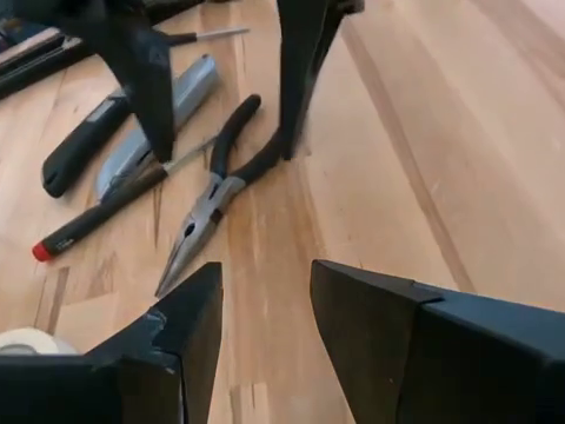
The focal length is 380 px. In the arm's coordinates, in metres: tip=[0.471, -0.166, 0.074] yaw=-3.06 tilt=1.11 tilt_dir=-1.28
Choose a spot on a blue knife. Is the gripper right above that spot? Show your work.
Blue knife: pixel (192, 90)
Spot straight below the gripper: (328, 369)
Gap right in the image ≈ -0.069 m
Gap up in the image ≈ 0.218 m
Image right, in the arm's axes = (cos(yaw), sin(yaw)) = (cos(-3.06), sin(-3.06)) = (-0.997, -0.082)
Image up, in the arm's axes = (-sin(yaw), cos(yaw)) = (0.082, -0.997)
Move = gap right · image right + gap up · image up = -0.069 · (-0.997, -0.082) + 0.218 · (0.082, -0.997) = (0.087, -0.212) m
Goal = tip + move = (0.471, -0.166) + (0.087, -0.212) = (0.558, -0.378) m
Distance to move = √(0.087² + (-0.212)²) = 0.229 m
Lined up (within 0.02 m)? 0.229 ≥ 0.02, so no
